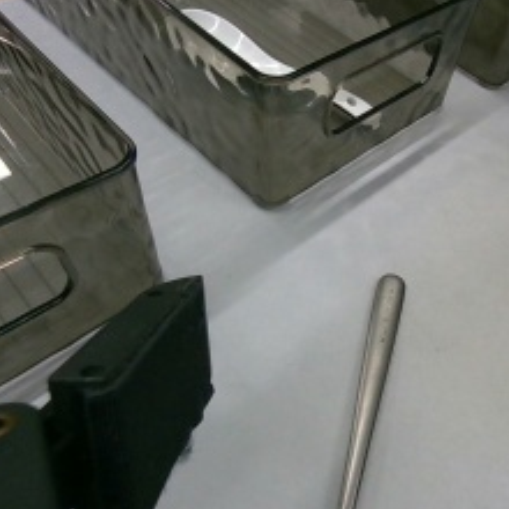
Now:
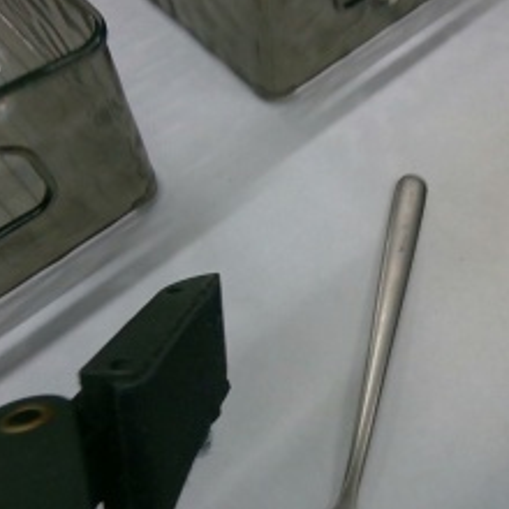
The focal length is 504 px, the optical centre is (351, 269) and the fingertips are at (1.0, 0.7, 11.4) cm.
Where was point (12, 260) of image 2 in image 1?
[26, 346]
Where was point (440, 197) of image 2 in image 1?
[418, 294]
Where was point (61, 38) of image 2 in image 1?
[94, 158]
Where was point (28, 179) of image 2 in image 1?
[48, 274]
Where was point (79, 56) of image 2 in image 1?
[111, 174]
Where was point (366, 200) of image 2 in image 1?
[350, 296]
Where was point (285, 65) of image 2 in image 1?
[282, 179]
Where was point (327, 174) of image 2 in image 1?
[316, 273]
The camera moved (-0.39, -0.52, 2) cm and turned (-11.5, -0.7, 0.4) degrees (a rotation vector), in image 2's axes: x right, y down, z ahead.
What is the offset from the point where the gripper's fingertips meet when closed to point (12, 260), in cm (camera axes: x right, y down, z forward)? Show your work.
In image 1: (26, 346)
Lens distortion: small
Without the rotation = (26, 346) rotated by (11.5, 0.7, -0.4) degrees = (38, 246)
Parallax in x = 38 - 12 = 26 px
Pixels from centre = 38 - 351 = -313 px
Depth = (focal length * move right - pixels from centre * move ahead) / parallax = (504 * (-0.39) - (-313) * 2) / 26 = (-196.56 - (-626)) / 26 = 429.44 / 26 = 16.5 cm
Right of the camera = (x - centre x) * depth / focal length = (12 - 351) * 16.5 / 504 = -11.1 cm
Down from the camera = (y - centre y) * depth / focal length = (260 - 269) * 16.5 / 504 = -0.3 cm
From the fingertips = (right, down, depth) - fingertips = (-11.1, -0.3, 16.5) - (1.0, 0.7, 11.4) = (-12.1, -1.0, 5.1) cm
Is that point where the fingertips would close? no
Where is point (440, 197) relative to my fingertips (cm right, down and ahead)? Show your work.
In image 1: (418, 294)
Lens distortion: small, but the shift is too small to rely on once the turn is undone
Depth by eye ≈ 21.2 cm
Right of the camera = (x - centre x) * depth / focal length = (440 - 351) * 21.2 / 504 = 3.7 cm
Down from the camera = (y - centre y) * depth / focal length = (197 - 269) * 21.2 / 504 = -3.0 cm
From the fingertips = (right, down, depth) - fingertips = (3.7, -3.0, 21.2) - (1.0, 0.7, 11.4) = (2.7, -3.7, 9.8) cm
Is that point where the fingertips would close? no
